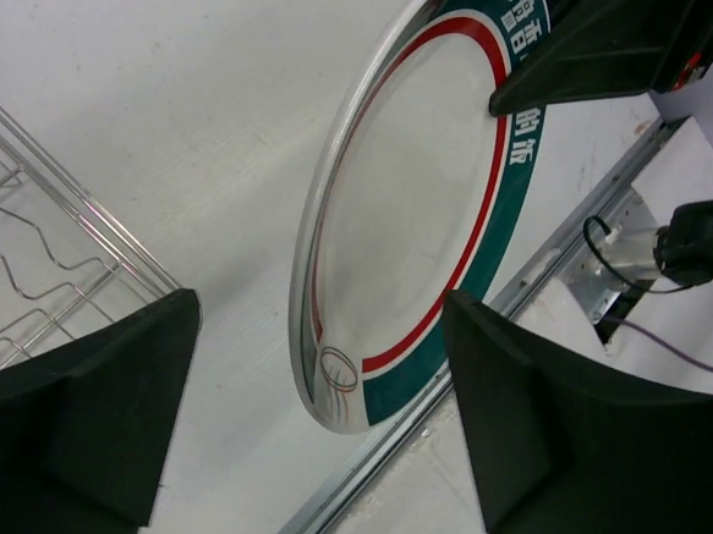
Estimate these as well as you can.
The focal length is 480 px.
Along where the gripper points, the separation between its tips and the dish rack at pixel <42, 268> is 0.159 m.
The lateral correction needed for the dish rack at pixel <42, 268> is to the left.
